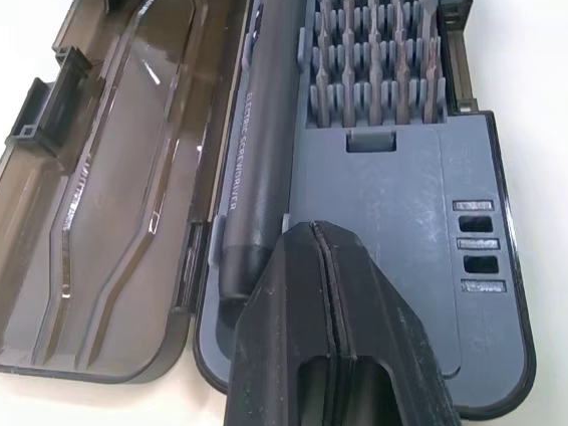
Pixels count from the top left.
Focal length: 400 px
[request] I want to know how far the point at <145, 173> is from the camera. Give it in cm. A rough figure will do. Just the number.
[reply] 14
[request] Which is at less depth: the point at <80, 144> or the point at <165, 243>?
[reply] point at <165, 243>
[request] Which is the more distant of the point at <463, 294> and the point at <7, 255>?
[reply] point at <7, 255>
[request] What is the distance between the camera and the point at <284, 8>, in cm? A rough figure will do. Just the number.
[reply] 13
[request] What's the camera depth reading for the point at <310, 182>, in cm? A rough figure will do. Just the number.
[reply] 11
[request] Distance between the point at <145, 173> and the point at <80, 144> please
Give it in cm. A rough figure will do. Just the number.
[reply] 4
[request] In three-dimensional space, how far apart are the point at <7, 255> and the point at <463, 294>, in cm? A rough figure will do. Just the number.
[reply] 15
